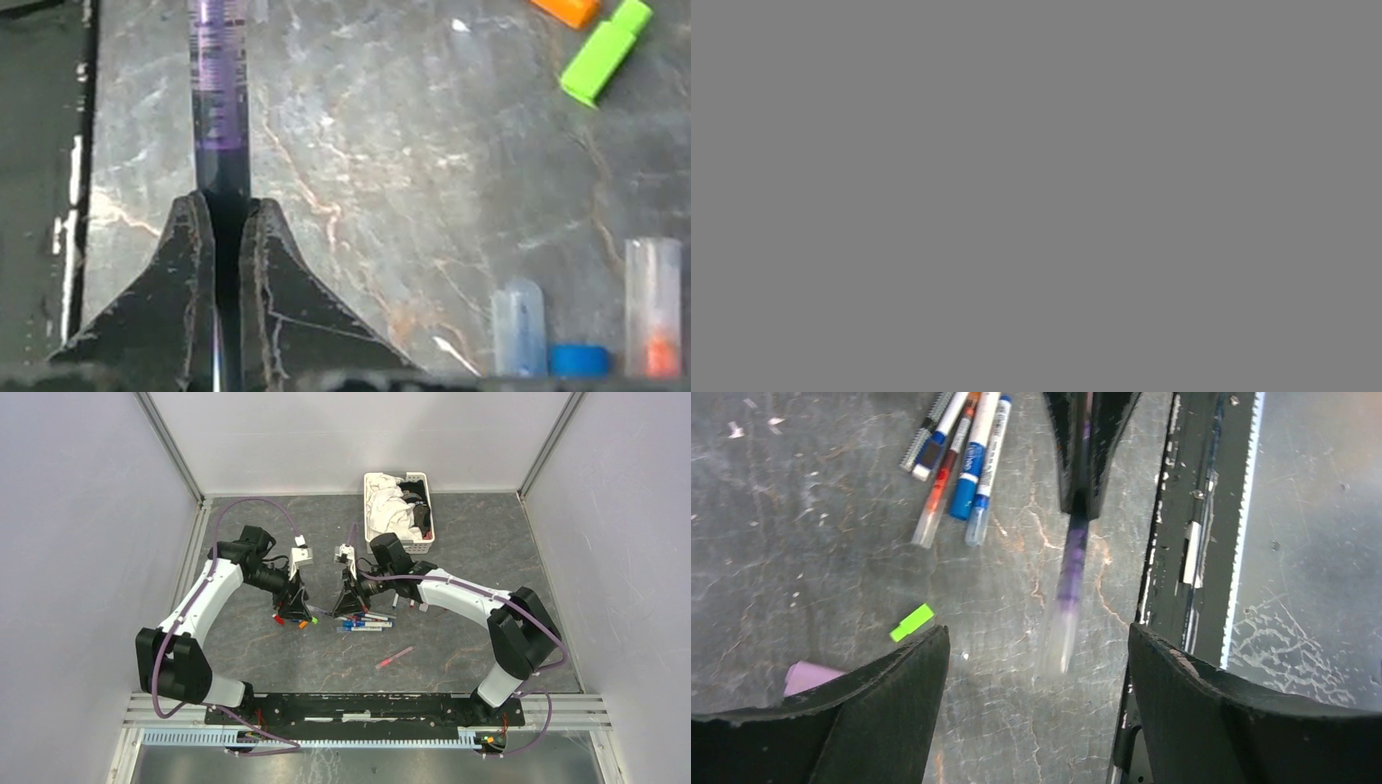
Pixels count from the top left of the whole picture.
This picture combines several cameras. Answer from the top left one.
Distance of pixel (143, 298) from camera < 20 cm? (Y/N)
Y
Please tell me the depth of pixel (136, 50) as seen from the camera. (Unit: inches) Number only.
14.0
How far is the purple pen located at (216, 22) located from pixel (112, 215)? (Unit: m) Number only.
0.219
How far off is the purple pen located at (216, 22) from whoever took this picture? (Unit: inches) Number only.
5.6
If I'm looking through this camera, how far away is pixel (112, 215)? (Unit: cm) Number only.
34.5
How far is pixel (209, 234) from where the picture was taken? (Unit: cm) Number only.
12.2
